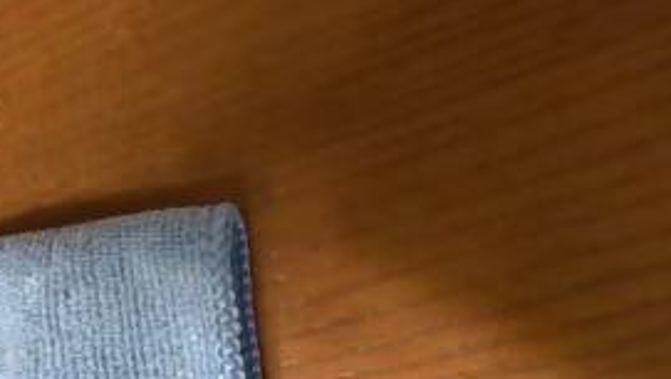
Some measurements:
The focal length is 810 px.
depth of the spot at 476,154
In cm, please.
16.0 centimetres.
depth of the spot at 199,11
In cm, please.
17.2 centimetres.
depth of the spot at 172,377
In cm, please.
16.0 centimetres.
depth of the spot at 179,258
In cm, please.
15.6 centimetres.
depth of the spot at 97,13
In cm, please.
17.5 centimetres.
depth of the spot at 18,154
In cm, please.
17.5 centimetres.
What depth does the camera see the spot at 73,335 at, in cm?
16.4 centimetres.
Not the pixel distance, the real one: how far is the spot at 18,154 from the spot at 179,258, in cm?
5.0 centimetres.
